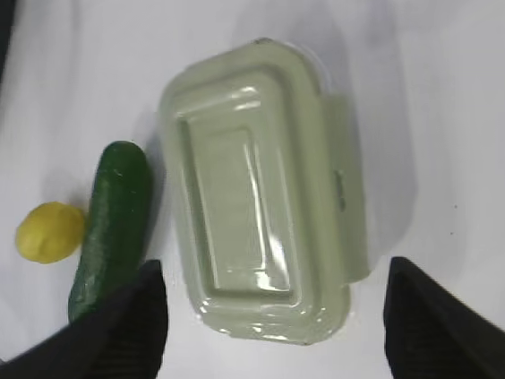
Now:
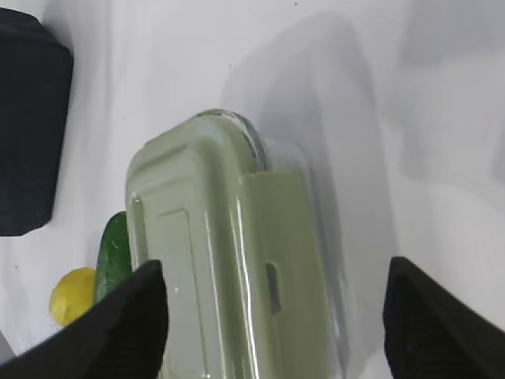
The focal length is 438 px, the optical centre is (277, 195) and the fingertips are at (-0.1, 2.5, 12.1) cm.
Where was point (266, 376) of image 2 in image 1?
[336, 257]
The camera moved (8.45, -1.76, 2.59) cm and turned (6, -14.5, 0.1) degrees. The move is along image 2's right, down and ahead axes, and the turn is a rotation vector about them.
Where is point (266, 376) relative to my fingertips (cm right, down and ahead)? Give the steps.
Match in image 1: (336, 257)
Lens distortion: small
Corrected for the turn = (336, 257) rotated by (-6, 14.5, -0.1) degrees = (458, 311)
Disparity in x = 458 - 266 = 192 px
Pixels from centre = 458 - 277 = 181 px
Depth = (focal length · move right - pixels from centre · move ahead) / disparity = (438 · 8.45 - 181 · 2.59) / 192 = (3701.1 - 468.79) / 192 = 3232.31 / 192 = 16.8 cm
Right of the camera = (x - centre x) · depth / focal length = (266 - 277) · 16.8 / 438 = -0.4 cm
Down from the camera = (y - centre y) · depth / focal length = (376 - 195) · 16.8 / 438 = 6.9 cm
Offset = (right, down, depth) - fingertips = (-0.4, 6.9, 16.8) - (-0.1, 2.5, 12.1) = (-0.3, 4.4, 4.7) cm
Between the fingers? no
